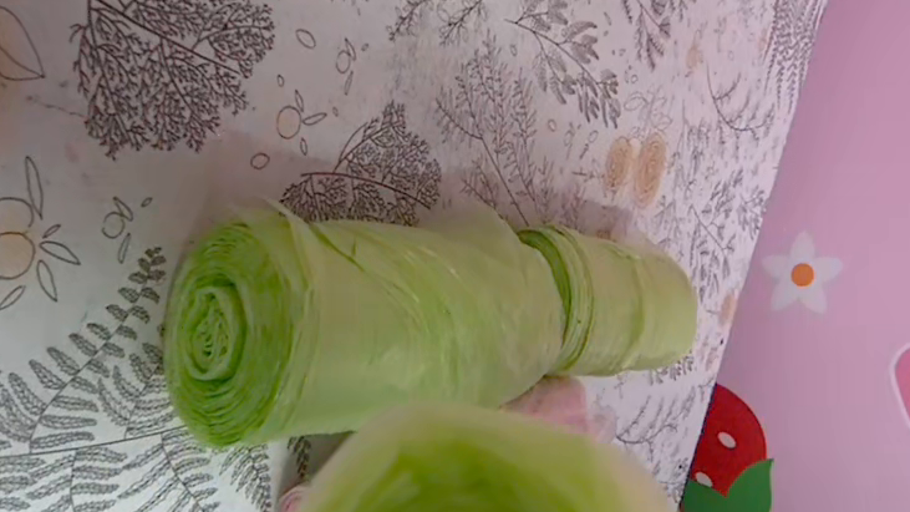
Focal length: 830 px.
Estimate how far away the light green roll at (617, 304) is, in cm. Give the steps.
True span ≈ 5.8 cm
Edge pixels: (601, 239), (634, 369)
Span in pixels = √((634 − 601)² + (369 − 239)²) = 134 px
Distance = focal length × true span ÷ span in pixels = 830 × 5.8 ÷ 134 = 35.9 cm
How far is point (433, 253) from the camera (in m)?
0.249
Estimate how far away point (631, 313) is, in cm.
35.5
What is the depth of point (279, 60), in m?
0.230
